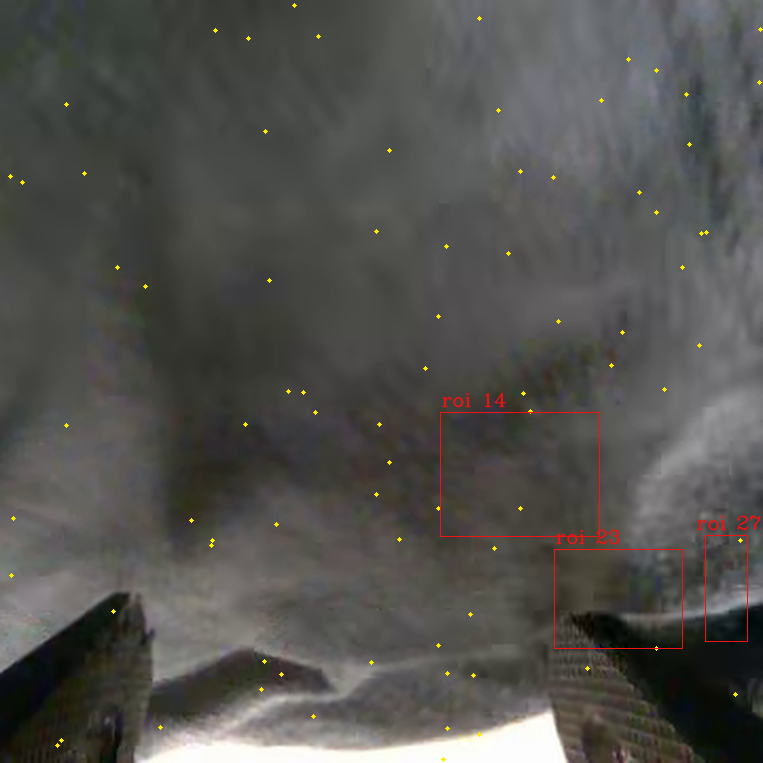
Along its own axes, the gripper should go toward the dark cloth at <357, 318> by 0.1 cm to the right and 4.6 cm up.
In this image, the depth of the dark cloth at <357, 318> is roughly 7.5 cm.
